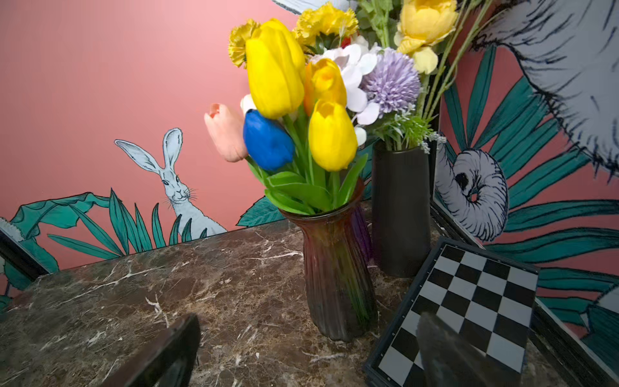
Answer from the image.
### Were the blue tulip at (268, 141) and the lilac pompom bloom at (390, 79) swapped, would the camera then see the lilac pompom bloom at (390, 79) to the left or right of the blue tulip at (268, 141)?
left

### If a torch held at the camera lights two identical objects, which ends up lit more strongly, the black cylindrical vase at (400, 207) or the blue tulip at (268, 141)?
the blue tulip

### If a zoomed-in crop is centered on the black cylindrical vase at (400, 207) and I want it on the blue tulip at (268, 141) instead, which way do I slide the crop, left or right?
left

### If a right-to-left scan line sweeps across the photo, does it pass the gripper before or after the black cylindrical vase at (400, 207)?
after

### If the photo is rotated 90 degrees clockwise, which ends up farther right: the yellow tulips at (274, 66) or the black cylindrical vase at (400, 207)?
the yellow tulips

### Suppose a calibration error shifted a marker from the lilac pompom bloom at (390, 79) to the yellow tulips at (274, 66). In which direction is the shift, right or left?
left

